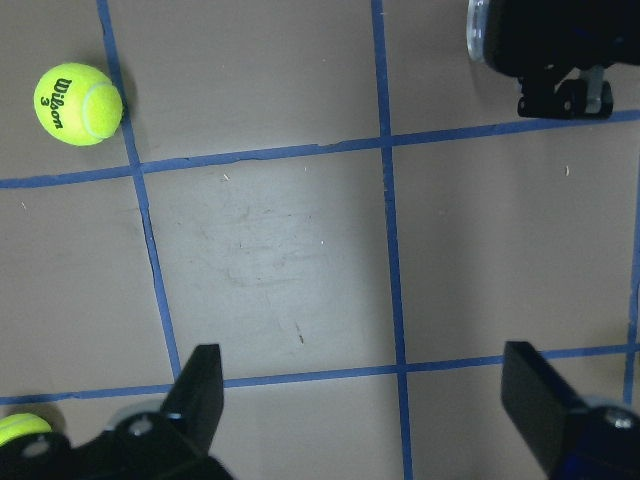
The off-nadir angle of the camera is 16 deg.
